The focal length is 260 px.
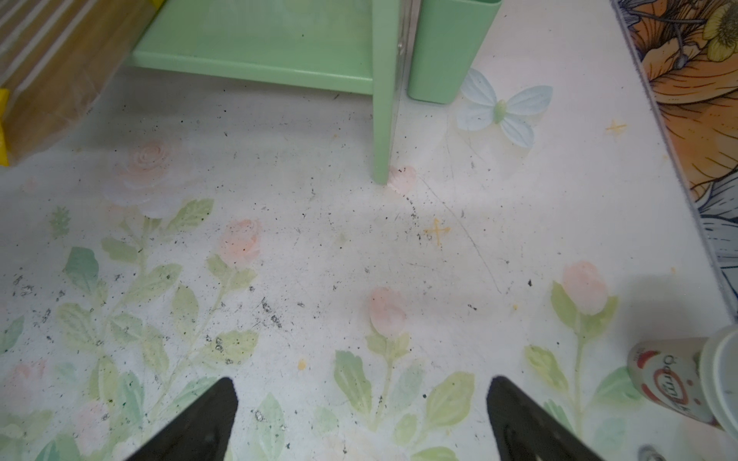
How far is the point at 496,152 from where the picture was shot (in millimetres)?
281

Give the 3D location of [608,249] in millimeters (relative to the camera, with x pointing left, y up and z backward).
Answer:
(-239, -5, -250)

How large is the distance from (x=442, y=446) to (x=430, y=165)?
0.244 metres

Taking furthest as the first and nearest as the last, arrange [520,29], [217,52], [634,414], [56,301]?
[520,29], [56,301], [634,414], [217,52]

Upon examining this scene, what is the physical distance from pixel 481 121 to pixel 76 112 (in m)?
0.334

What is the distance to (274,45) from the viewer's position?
163 mm

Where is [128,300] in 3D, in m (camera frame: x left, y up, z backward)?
(0.227, -0.052, -0.252)

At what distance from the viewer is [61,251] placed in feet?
0.881

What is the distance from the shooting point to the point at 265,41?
0.164 m

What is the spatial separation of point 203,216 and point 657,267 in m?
0.450

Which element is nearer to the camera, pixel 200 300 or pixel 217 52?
pixel 217 52

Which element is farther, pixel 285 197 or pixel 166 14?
pixel 285 197

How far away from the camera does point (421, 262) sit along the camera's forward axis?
253 mm

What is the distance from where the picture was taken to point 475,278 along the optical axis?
0.811 feet

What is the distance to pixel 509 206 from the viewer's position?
0.868 ft

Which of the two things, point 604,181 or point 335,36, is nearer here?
point 335,36

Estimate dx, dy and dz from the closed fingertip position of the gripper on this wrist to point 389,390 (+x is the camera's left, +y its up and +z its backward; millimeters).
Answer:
(-25, -69, -131)

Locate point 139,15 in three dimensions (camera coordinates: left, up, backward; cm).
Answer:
(13.9, 13.4, -16.2)

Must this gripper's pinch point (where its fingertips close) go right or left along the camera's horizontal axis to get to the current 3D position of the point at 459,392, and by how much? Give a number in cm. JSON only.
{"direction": "right", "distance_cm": 8.6}

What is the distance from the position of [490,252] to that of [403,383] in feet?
0.462

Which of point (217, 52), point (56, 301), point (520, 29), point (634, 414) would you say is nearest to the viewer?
point (217, 52)

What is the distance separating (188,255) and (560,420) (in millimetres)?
367

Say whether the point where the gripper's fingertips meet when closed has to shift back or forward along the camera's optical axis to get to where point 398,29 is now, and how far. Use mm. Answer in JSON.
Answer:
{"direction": "forward", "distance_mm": 31}

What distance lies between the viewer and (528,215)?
26.1 centimetres

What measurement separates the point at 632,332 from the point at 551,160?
16.8 cm

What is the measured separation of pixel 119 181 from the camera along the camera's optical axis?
0.287 metres

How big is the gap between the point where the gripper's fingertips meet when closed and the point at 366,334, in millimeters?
146
